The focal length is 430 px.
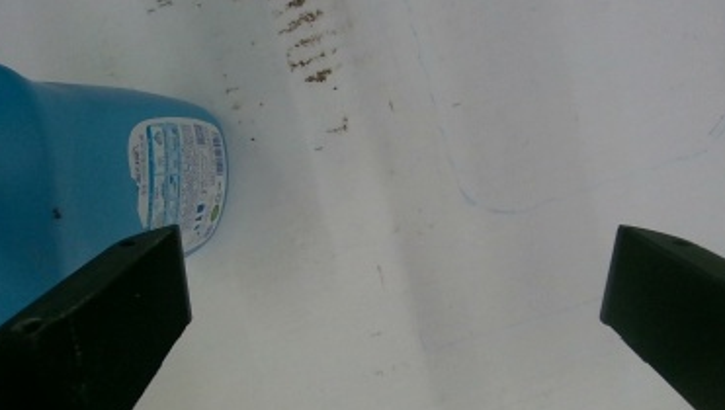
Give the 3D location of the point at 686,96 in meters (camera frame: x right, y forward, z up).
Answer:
(0.197, 0.261, 0.066)

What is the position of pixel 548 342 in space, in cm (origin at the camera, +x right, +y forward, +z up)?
(12.2, 27.8, -9.1)

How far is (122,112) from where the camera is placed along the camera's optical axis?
155 mm

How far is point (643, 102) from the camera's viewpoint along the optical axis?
0.261m

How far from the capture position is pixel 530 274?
0.273 meters

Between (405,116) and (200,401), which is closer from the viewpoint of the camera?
(405,116)

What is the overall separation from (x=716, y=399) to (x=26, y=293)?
0.141m

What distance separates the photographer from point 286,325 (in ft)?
0.910

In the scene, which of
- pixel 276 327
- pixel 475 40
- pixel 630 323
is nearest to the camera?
pixel 630 323

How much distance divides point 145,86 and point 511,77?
0.734 ft

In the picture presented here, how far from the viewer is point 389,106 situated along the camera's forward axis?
262mm

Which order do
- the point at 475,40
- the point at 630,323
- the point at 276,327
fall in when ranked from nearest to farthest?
the point at 630,323 < the point at 475,40 < the point at 276,327

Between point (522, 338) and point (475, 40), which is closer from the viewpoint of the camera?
point (475, 40)

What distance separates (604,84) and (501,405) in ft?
0.706

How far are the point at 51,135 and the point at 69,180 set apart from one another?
13 millimetres

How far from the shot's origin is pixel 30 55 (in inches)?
10.16

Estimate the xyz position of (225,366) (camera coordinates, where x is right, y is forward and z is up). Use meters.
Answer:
(-0.092, 0.281, -0.108)

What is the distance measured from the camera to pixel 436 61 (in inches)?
10.19

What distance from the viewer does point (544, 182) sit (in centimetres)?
26.7

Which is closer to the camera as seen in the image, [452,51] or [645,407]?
[452,51]

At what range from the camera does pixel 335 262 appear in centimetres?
27.3

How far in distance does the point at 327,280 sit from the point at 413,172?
0.289 ft

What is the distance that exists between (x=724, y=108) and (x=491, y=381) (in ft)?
0.728
